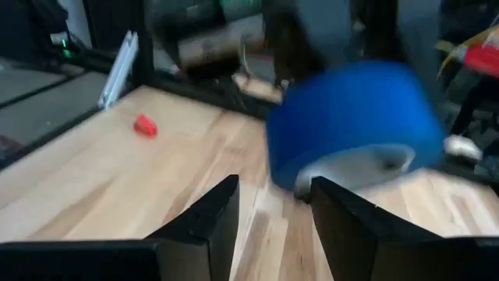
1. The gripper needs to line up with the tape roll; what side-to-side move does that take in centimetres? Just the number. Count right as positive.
2.7
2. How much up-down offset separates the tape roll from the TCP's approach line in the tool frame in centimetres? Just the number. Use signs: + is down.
-2.5
